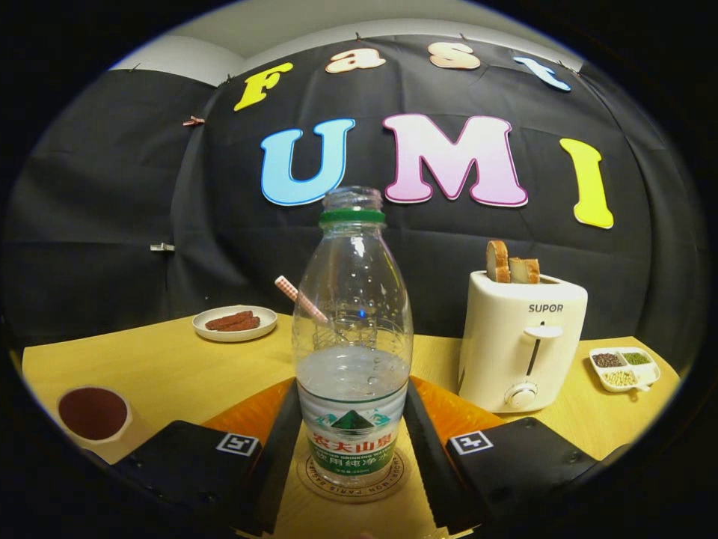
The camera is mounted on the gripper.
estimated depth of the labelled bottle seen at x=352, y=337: 10 cm
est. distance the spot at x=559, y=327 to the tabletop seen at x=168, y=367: 51 cm
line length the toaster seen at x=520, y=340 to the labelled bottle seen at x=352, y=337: 15 cm
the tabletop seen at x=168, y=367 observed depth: 27 cm
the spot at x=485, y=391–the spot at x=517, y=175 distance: 51 cm
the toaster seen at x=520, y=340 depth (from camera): 16 cm
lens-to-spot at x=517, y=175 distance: 43 cm
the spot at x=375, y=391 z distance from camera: 9 cm
